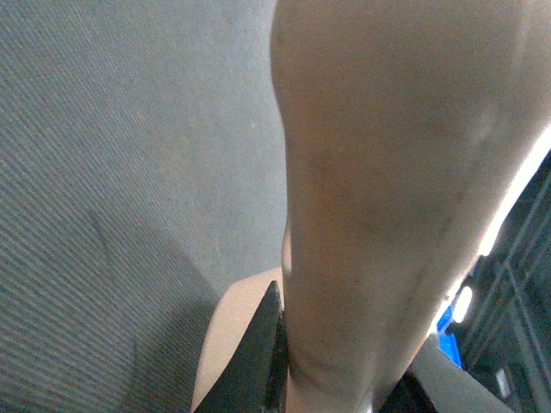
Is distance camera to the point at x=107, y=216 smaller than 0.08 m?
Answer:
No
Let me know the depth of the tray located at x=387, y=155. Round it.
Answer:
About 0.04 m
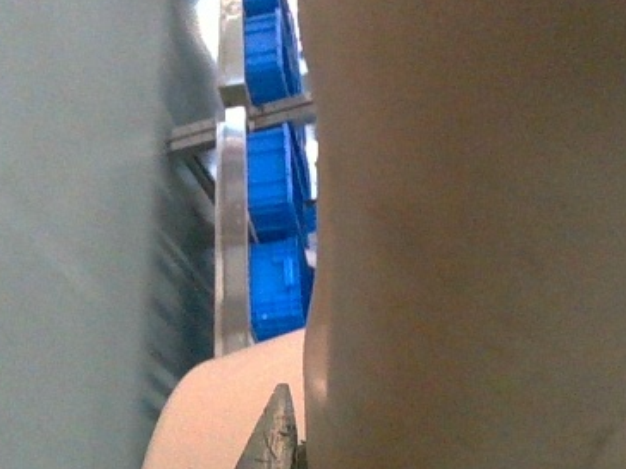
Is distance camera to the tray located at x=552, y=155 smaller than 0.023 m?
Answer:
No
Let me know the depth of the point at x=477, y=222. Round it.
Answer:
About 0.05 m
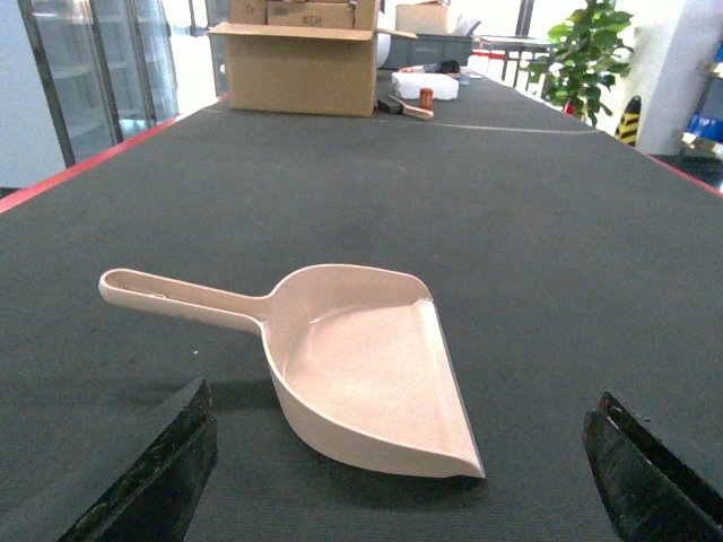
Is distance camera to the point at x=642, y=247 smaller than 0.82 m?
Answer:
Yes
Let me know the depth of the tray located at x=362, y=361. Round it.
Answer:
About 0.40 m
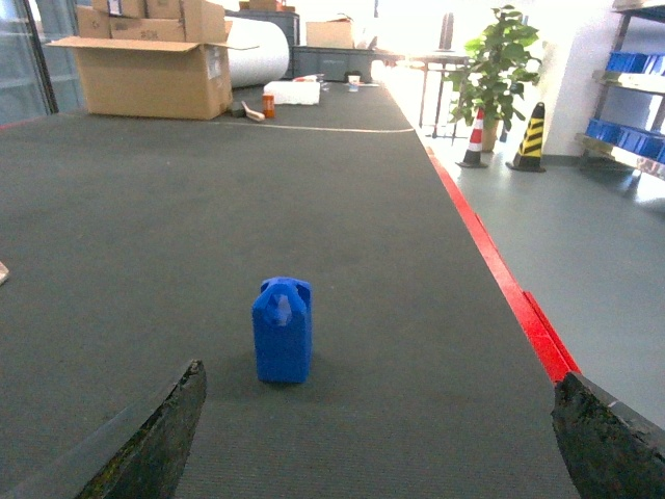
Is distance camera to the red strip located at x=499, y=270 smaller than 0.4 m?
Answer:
No
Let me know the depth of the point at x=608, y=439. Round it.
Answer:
About 0.08 m
